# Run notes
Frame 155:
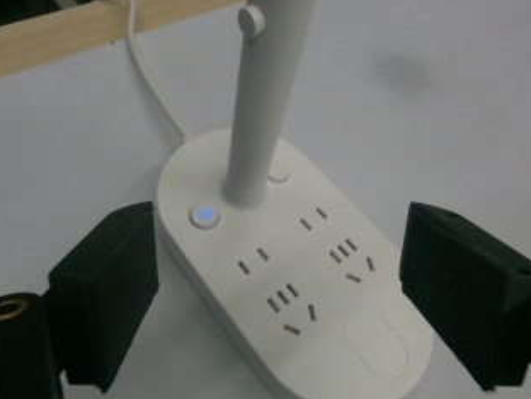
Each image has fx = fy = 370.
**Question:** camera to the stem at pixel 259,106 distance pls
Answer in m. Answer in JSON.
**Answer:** {"estimate_m": 0.146}

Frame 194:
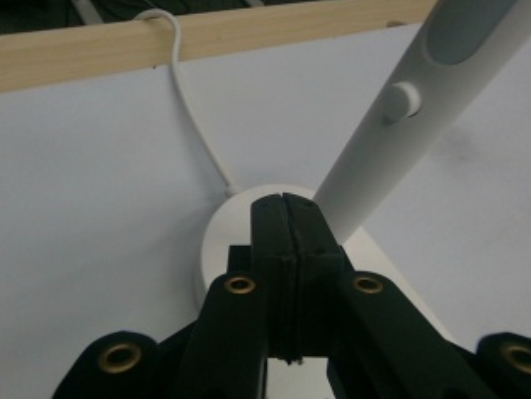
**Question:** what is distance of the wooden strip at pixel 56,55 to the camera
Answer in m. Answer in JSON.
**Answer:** {"estimate_m": 0.295}

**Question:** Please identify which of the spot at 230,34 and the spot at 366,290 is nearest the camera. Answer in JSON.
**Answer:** {"estimate": "spot at 366,290"}

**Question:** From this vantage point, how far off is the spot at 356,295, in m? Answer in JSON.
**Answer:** {"estimate_m": 0.069}

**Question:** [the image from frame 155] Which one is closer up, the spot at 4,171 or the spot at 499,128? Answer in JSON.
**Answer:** {"estimate": "spot at 4,171"}

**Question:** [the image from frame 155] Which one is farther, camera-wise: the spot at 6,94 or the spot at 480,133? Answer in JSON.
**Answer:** {"estimate": "spot at 480,133"}

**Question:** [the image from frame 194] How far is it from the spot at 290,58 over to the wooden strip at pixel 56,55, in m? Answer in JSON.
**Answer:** {"estimate_m": 0.201}

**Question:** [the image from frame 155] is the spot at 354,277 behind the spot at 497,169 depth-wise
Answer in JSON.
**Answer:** {"estimate": false}

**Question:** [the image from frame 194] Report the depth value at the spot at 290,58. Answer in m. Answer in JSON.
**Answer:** {"estimate_m": 0.346}

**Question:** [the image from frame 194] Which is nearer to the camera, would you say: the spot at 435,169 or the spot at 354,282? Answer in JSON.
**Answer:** {"estimate": "spot at 354,282"}

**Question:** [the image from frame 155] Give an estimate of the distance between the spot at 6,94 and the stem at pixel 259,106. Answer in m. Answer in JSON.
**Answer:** {"estimate_m": 0.230}

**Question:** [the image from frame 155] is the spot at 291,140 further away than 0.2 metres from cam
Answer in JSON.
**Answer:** {"estimate": true}

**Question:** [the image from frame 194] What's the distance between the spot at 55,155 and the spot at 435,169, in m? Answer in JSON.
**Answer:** {"estimate_m": 0.284}

